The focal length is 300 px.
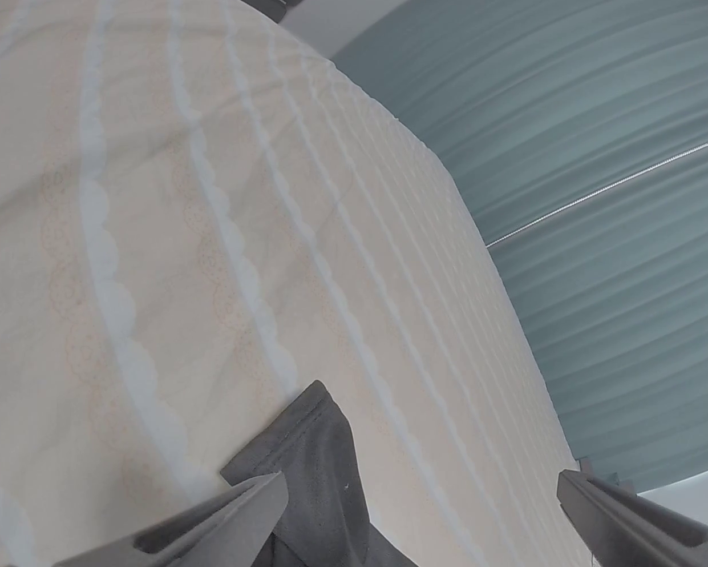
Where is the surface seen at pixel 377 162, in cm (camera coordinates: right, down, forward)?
(3.3, -20.2, 48.7)

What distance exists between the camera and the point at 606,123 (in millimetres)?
1019

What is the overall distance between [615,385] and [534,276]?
0.714 meters

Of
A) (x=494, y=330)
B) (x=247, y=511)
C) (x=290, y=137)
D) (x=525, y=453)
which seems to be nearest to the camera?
(x=247, y=511)

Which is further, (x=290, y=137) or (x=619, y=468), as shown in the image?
(x=619, y=468)

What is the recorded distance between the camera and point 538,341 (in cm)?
126.5

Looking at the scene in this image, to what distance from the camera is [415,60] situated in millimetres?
1549

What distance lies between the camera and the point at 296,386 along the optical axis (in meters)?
0.172

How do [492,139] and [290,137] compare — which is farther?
[492,139]

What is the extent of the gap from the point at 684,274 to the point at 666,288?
119 millimetres

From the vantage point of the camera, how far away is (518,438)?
435mm

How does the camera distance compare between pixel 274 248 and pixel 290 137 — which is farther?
pixel 290 137

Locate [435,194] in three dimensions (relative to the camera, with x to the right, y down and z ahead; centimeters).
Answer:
(20.4, -23.6, 74.7)

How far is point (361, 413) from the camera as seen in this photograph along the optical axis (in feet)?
0.655

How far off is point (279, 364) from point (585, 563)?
108.8 cm

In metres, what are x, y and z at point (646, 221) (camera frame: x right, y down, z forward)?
(1.301, -0.354, 0.947)

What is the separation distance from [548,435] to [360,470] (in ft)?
2.638

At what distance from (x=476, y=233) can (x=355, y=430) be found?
3.303ft

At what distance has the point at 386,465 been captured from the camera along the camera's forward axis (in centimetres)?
18.9

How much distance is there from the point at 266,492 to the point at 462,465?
26.0 cm

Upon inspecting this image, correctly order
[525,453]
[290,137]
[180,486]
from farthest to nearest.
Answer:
[525,453] → [290,137] → [180,486]

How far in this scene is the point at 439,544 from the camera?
17.7 cm

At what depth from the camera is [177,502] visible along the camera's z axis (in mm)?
96
